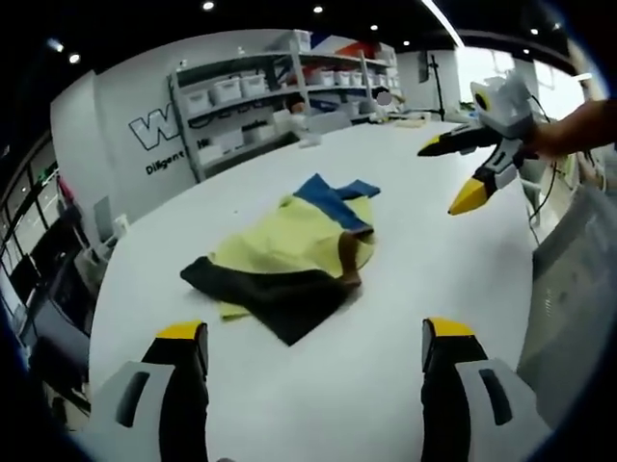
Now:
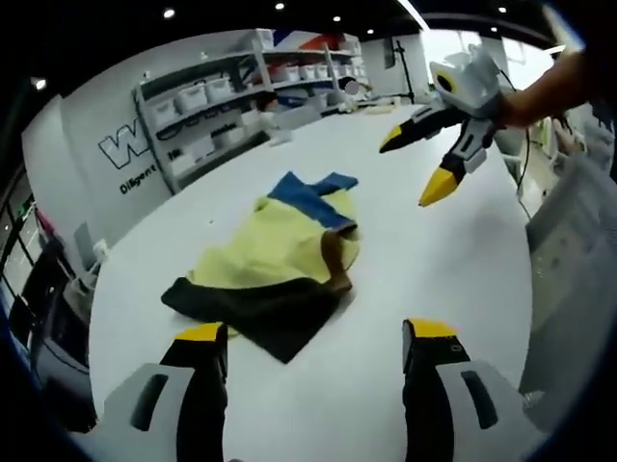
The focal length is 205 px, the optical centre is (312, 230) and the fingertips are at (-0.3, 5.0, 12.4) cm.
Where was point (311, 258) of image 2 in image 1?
[328, 255]
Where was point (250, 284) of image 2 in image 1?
[269, 270]
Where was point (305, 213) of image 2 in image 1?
[326, 214]
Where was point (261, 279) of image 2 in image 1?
[280, 267]
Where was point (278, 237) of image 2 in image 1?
[298, 233]
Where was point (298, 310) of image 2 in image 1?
[309, 299]
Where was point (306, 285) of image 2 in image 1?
[319, 277]
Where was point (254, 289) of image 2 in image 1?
[273, 275]
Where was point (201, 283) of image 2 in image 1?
[222, 264]
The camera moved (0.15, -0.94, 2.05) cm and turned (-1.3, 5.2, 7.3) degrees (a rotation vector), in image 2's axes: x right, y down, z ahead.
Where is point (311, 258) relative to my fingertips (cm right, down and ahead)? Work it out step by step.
Same point in image 1: (328, 255)
Lens distortion: small
Without the rotation = (328, 255) rotated by (1.3, -5.2, -7.3) degrees = (312, 249)
Shift in y = 249 - 258 = -9 px, too small to triangulate
Depth by eye ≈ 24.3 cm
Right of the camera = (x - centre x) * depth / focal length = (311 - 312) * 24.3 / 205 = -0.1 cm
Down from the camera = (y - centre y) * depth / focal length = (258 - 230) * 24.3 / 205 = 3.3 cm
From the fingertips = (right, down, depth) - fingertips = (-0.1, 3.3, 24.3) - (-0.3, 5.0, 12.4) = (0.2, -1.7, 11.9) cm
Between the fingers? no
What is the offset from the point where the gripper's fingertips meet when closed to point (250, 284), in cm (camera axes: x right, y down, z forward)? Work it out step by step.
Same point in image 1: (269, 270)
Lens distortion: too large to triangulate
Depth by eye ≈ 22.2 cm
Right of the camera ≈ -7.2 cm
Down from the camera ≈ 6.2 cm
From the fingertips = (right, down, depth) - fingertips = (-7.2, 6.2, 22.2) - (-0.3, 5.0, 12.4) = (-6.9, 1.2, 9.8) cm
Between the fingers? no
